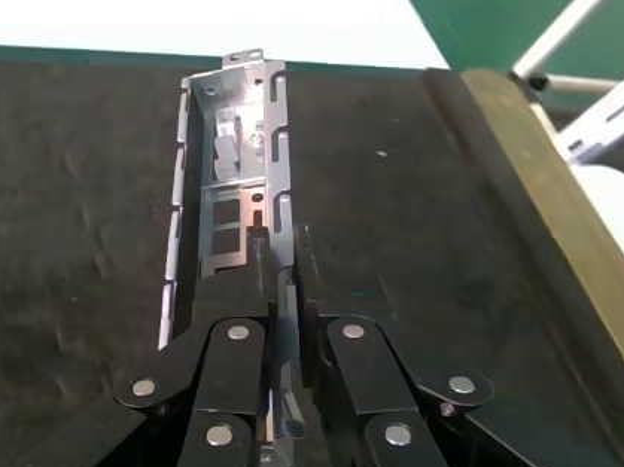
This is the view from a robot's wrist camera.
Query: Tell me the distance between the camera and the spot at pixel (312, 191). Roughly is fine. Tell me briefly.
Result: Approximately 28 cm.
Query: For this image, determine the depth of the spot at pixel (438, 75). Roughly is fine. Tell me briefly.
Result: Somewhere near 37 cm.
Query: Along the viewing direction, how far away is the spot at pixel (283, 250)? Roughly is fine. Tell me briefly.
Result: Somewhere near 16 cm.
Query: How far is the spot at pixel (160, 69) from the spot at pixel (312, 191)? Roughly is fine. Tell me briefly.
Result: Approximately 9 cm.
Query: What is the distance between the camera and the spot at pixel (160, 69)? Roughly is fine. Tell me briefly.
Result: Looks like 28 cm.
